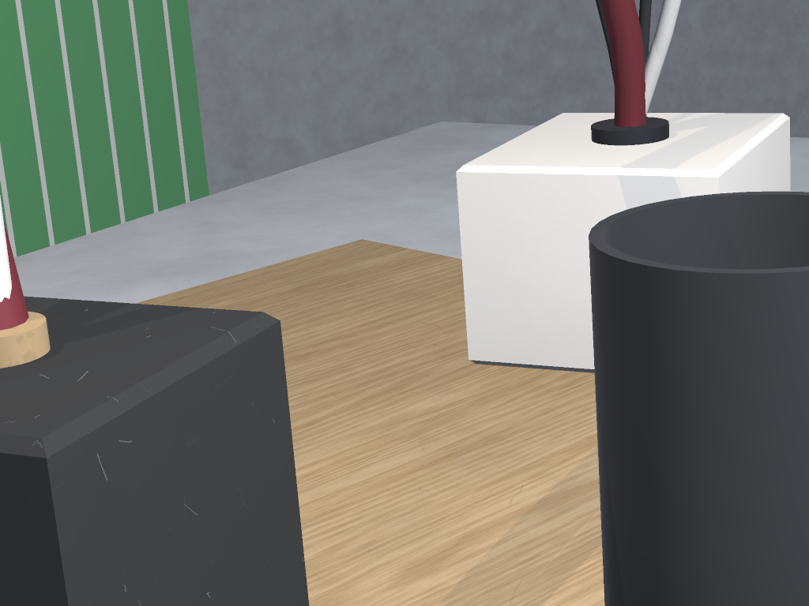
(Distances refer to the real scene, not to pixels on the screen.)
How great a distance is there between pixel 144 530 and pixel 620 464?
12.1 cm

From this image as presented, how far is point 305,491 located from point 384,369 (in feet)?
0.35

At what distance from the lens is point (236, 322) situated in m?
0.26

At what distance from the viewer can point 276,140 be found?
12.865 ft

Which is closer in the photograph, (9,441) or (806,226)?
(9,441)

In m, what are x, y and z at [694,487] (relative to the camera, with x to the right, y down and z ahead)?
(0.057, 0.036, 0.311)

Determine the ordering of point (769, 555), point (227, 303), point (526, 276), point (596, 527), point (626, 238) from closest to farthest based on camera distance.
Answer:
point (769, 555), point (626, 238), point (596, 527), point (526, 276), point (227, 303)

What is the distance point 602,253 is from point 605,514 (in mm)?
59

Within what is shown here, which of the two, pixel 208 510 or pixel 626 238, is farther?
pixel 626 238

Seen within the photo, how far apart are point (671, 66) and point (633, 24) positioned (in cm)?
406.2

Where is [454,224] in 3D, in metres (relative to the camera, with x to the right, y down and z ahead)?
(0.024, -0.038, 0.758)

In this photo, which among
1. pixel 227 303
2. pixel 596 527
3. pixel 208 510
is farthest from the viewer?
pixel 227 303

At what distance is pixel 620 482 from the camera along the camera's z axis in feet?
1.07

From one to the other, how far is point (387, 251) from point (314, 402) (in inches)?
7.75

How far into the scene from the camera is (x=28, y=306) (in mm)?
284

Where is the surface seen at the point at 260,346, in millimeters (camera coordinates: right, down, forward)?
(-24, 7, 265)

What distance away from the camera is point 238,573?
0.26 metres

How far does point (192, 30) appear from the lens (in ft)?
12.31

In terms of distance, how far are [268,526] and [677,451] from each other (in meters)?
0.09

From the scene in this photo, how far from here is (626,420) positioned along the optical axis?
320 mm

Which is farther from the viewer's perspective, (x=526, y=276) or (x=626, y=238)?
(x=526, y=276)

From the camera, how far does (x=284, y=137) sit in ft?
12.89

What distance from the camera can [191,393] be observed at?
9.71 inches
